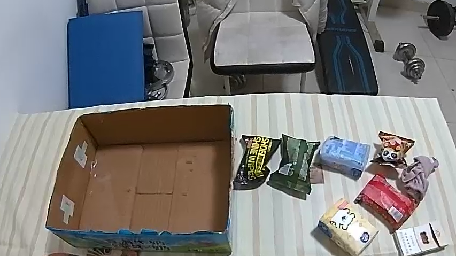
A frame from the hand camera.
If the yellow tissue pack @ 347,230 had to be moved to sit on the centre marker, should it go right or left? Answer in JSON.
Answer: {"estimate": "left"}
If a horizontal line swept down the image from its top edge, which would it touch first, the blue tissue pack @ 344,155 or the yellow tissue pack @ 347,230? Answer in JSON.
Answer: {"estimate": "the blue tissue pack"}
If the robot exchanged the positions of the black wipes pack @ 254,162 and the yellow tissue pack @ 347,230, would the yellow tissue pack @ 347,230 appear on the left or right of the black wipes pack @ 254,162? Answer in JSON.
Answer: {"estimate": "left"}
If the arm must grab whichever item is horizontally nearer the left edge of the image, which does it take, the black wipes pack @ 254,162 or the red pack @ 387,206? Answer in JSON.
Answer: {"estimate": "the black wipes pack"}
